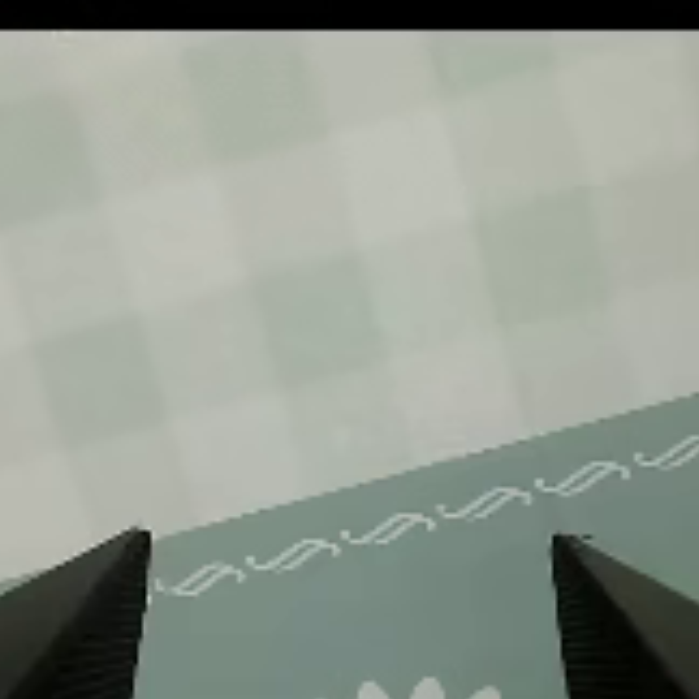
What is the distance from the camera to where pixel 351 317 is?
1.161 ft

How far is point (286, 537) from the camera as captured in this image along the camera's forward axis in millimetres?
362

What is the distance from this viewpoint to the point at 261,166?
1.148 feet

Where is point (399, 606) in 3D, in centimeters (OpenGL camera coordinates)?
(1.8, -9.1, -36.3)

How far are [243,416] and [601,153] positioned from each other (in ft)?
0.490

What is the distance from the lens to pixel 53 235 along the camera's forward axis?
35.4 cm

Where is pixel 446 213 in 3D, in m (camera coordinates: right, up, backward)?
(0.032, 0.045, -0.350)

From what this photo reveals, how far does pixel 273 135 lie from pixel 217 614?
0.168 metres

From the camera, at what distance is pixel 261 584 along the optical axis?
14.32 inches

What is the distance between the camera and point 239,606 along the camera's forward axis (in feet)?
1.197

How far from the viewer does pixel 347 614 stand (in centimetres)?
36.4

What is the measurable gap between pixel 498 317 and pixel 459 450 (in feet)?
0.157

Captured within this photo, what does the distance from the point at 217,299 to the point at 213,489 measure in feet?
0.217

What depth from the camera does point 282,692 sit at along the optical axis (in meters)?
0.367

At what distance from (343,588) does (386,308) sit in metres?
0.100

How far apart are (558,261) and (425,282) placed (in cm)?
4.5

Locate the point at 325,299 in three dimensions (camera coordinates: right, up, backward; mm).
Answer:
(-8, 17, -354)

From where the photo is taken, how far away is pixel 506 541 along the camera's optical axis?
0.359 meters
